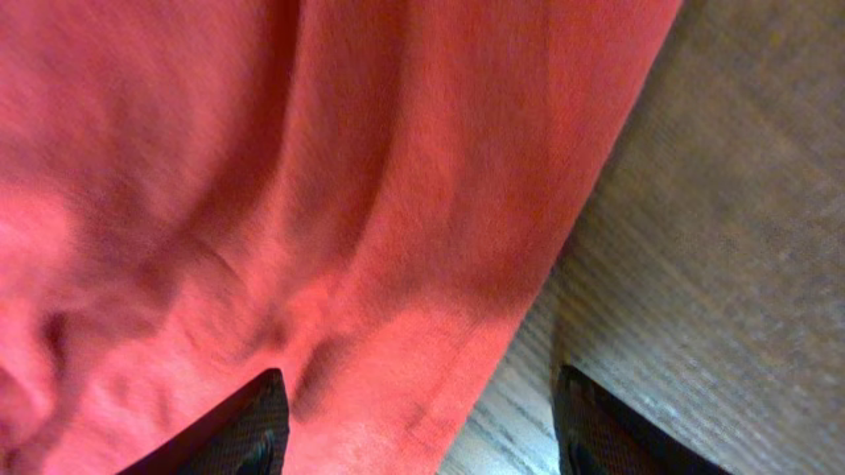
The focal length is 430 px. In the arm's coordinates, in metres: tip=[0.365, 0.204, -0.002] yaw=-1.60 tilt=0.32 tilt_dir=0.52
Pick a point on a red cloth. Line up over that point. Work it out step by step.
Red cloth: at (297, 173)
Where the gripper would land: (424, 375)
Gap right in the picture ≈ -0.025 m
Gap up in the picture ≈ 0.047 m
Picture right, in the arm's axes = (cos(yaw), sin(yaw)) = (cos(-1.60), sin(-1.60)) = (-0.029, -1.000)
Picture up, in the arm's axes = (-sin(yaw), cos(yaw)) = (1.000, -0.029)
Move = gap right * picture right + gap up * picture up = -0.025 * (-0.029, -1.000) + 0.047 * (1.000, -0.029) = (0.048, 0.024) m
Target = tip + move = (0.365, 0.204) + (0.048, 0.024) = (0.413, 0.228) m
Distance to move = sqrt(0.048^2 + 0.024^2) = 0.054 m
Lined up to begin with (within 0.02 m)? 0.054 >= 0.02, so no
